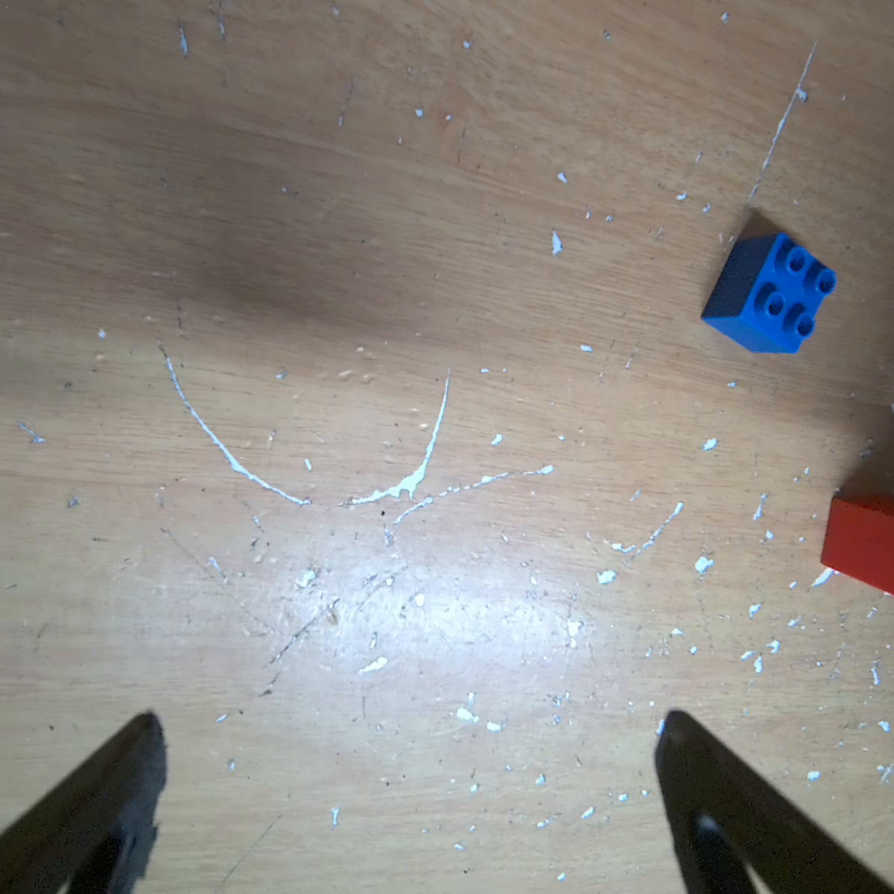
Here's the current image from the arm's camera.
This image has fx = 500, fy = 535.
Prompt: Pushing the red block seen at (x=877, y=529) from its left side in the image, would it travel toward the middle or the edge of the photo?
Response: the edge

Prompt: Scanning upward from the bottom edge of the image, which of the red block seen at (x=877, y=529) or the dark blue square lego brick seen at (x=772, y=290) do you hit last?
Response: the dark blue square lego brick

